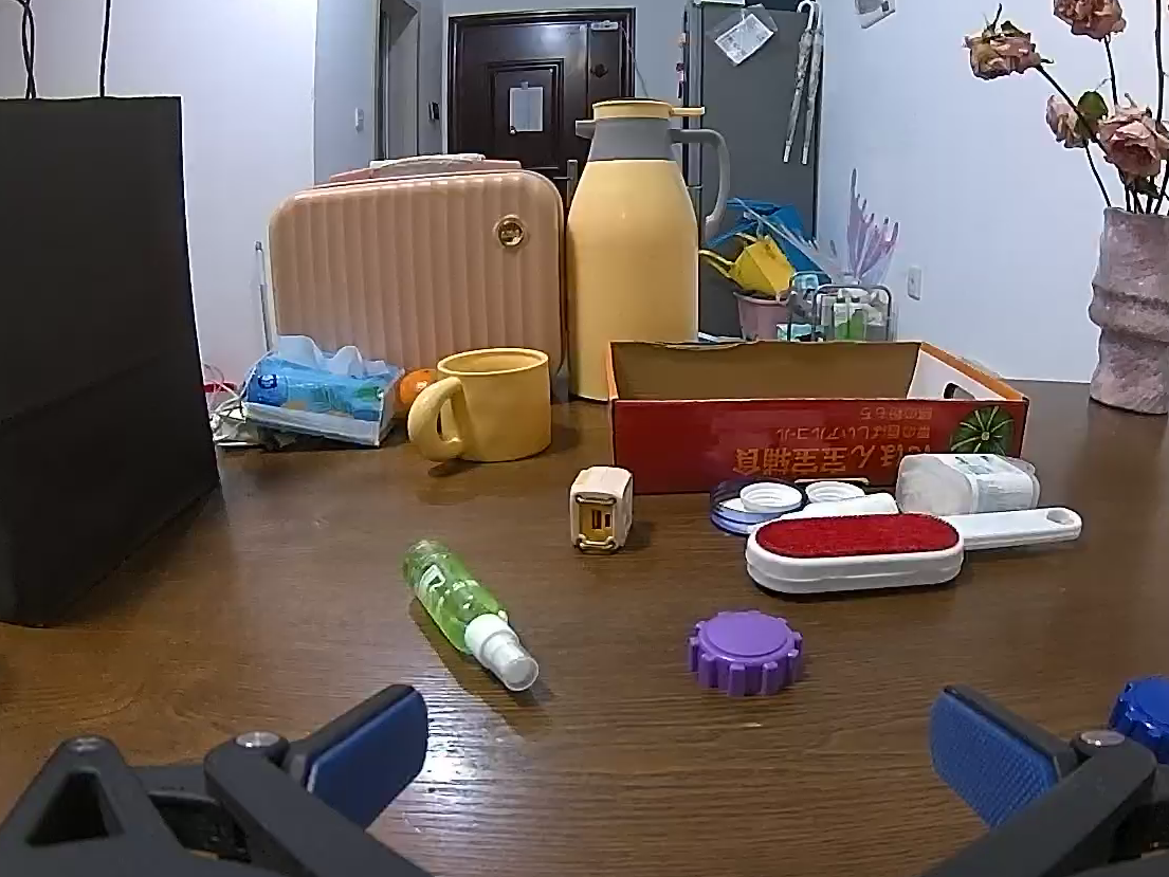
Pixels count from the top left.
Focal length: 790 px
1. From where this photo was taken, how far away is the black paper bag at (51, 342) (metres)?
0.372 m
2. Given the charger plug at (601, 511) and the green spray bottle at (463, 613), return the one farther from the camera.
The charger plug
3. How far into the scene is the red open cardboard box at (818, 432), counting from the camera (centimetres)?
57.0 cm
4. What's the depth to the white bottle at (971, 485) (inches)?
19.4 in
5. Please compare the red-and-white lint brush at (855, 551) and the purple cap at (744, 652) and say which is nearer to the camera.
The purple cap
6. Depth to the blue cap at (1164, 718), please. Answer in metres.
0.295 m
